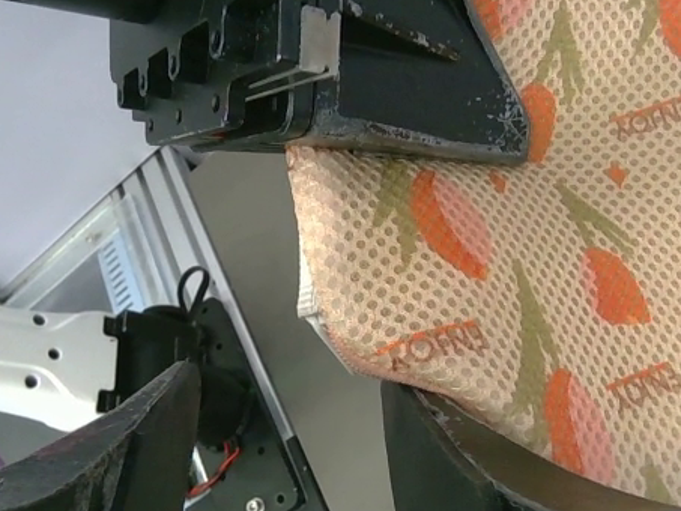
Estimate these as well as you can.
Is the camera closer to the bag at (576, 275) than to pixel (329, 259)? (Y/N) N
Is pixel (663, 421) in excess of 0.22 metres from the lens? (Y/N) N
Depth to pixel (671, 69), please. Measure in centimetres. 17.0 centimetres
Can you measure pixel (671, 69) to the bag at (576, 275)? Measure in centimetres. 6.8 centimetres
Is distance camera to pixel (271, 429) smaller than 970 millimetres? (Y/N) Y
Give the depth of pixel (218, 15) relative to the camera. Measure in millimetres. 93 millimetres
